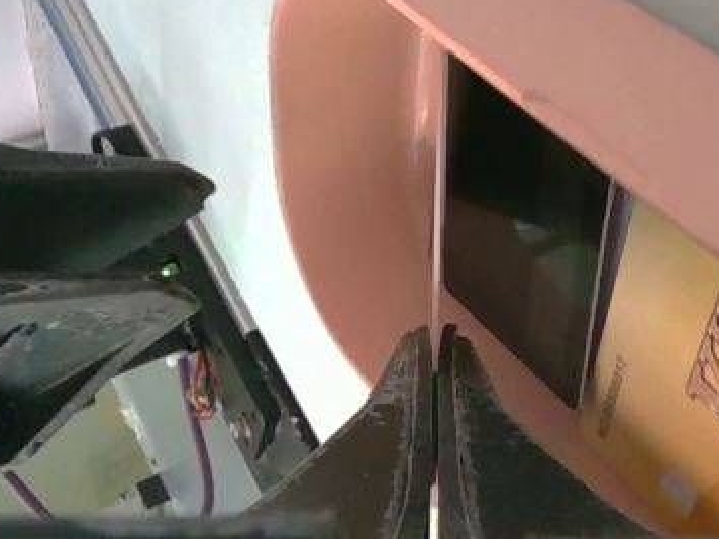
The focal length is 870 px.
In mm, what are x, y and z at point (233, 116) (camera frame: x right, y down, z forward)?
(-51, -63, 363)

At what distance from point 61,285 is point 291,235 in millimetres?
55

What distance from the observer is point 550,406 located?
19.5cm

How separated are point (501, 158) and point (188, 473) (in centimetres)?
63.1

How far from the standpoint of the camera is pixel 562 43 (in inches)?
5.14

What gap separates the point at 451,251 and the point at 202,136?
0.738 feet

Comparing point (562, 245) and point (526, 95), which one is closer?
point (526, 95)

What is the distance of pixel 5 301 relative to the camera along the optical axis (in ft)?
0.632

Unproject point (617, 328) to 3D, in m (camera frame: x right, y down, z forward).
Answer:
(0.051, 0.012, 0.168)

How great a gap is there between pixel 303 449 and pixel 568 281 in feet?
0.912

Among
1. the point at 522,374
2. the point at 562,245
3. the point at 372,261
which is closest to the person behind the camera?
the point at 562,245

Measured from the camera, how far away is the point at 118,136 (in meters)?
0.503

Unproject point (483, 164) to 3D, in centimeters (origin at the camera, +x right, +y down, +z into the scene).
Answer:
(2.7, -2.3, 18.7)

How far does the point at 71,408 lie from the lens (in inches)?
8.89

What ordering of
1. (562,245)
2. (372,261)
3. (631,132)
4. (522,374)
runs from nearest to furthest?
(631,132) → (562,245) → (522,374) → (372,261)

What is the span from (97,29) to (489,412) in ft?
1.582

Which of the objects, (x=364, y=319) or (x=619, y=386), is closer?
(x=619, y=386)

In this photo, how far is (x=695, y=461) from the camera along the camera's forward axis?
0.529 feet

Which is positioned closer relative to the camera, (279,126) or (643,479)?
(643,479)

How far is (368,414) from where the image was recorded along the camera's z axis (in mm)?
103

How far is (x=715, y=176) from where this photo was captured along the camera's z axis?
107mm

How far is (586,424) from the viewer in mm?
188
